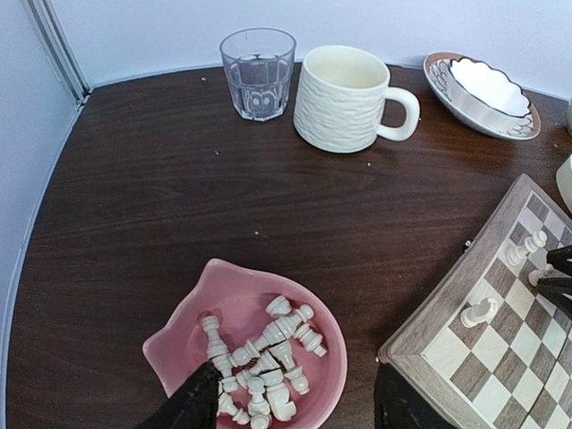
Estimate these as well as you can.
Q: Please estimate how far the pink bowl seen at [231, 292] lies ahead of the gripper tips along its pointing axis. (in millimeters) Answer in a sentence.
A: Measured along the approach axis, the fingertips are short of the pink bowl seen at [231, 292] by 118 mm.
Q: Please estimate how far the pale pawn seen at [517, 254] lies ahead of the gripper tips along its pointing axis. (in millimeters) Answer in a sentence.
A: Measured along the approach axis, the fingertips are short of the pale pawn seen at [517, 254] by 134 mm.
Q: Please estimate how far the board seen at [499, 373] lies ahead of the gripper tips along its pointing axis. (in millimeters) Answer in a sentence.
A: Measured along the approach axis, the fingertips are short of the board seen at [499, 373] by 58 mm.
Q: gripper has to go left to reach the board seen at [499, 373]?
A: no
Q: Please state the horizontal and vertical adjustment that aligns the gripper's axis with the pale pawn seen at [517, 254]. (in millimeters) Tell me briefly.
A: You'd move 206 mm to the right and 34 mm down.
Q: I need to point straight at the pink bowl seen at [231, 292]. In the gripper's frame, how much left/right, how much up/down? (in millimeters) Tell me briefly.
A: Go 51 mm to the left and 54 mm down.
